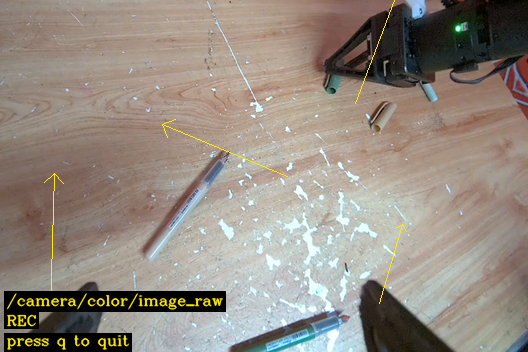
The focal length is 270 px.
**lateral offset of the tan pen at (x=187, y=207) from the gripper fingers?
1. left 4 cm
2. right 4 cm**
1

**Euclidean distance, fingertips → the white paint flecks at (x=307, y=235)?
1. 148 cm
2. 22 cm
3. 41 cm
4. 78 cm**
2

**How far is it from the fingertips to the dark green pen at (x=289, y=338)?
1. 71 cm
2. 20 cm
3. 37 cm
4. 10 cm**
2

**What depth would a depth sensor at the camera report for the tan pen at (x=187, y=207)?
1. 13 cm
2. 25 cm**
2

